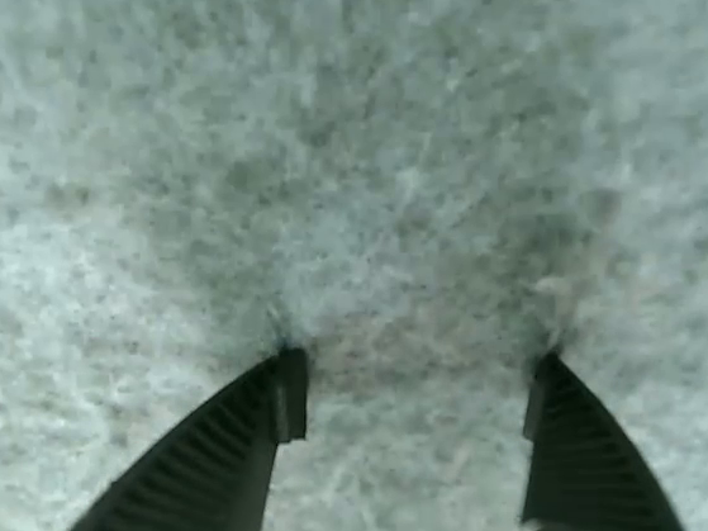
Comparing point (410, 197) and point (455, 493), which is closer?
point (410, 197)

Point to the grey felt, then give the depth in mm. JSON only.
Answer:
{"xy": [347, 166], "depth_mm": 107}

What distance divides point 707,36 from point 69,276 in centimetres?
12.5

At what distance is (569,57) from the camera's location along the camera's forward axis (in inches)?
3.85

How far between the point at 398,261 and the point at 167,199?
0.154 ft

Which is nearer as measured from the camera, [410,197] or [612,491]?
[612,491]

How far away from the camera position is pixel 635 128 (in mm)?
104

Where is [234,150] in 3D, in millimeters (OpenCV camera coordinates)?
(-22, -21, 105)

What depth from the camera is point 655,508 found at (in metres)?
0.080

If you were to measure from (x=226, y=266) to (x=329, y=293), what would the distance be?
22 millimetres

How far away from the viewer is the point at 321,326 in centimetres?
12.5

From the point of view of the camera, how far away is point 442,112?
0.333 ft

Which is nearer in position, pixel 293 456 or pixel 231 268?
pixel 231 268

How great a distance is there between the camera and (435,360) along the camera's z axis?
13.0cm

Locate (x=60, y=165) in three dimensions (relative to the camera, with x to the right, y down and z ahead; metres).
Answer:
(-0.055, -0.019, 0.105)

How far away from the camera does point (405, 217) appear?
0.367 feet

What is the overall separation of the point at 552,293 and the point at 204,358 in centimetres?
7.8

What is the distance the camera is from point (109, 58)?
9.6cm
